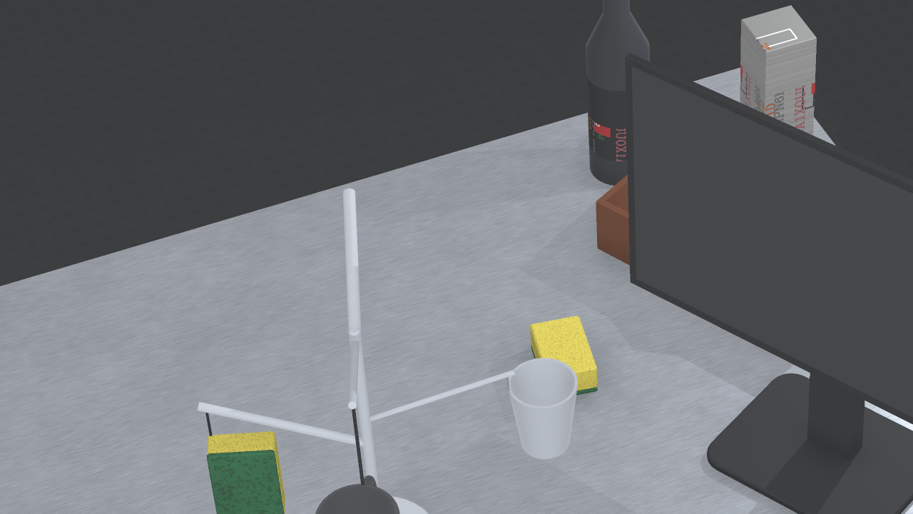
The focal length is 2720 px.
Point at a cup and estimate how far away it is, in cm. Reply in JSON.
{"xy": [543, 405], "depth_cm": 282.6}
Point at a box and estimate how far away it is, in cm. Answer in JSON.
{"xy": [779, 67], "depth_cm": 322.9}
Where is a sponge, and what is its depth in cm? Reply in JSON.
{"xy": [566, 349], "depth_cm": 306.6}
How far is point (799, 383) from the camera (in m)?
3.044
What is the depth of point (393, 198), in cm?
332.9
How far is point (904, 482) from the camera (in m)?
2.927
